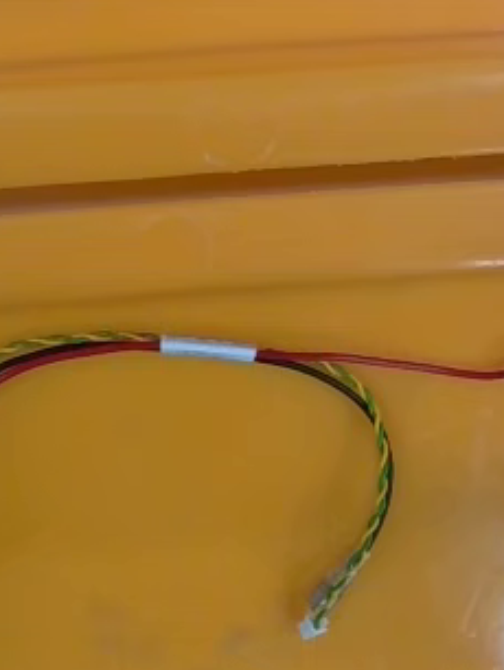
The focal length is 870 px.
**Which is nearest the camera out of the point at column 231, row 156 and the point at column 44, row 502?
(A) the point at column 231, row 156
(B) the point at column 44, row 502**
(A) the point at column 231, row 156

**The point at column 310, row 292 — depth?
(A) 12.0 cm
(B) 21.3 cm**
(B) 21.3 cm

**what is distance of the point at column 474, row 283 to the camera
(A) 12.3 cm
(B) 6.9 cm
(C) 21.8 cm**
(C) 21.8 cm

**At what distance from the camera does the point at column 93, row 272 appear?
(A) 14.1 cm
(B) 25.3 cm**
(A) 14.1 cm

